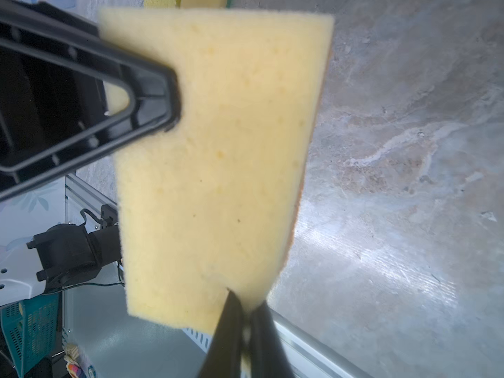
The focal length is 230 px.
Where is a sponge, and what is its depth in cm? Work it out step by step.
Pixel: (209, 179)
Opposite edges: (207, 332), (216, 10)
Span in the image = √((216 - 207)² + (332 - 10)²) = 322 px
Real span ≈ 11.3 cm
Distance = focal length × real span / span in the image = 230 × 11.3 / 322 = 8.1 cm
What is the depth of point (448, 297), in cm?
20.0
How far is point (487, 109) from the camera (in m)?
0.176
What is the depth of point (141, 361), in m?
0.490
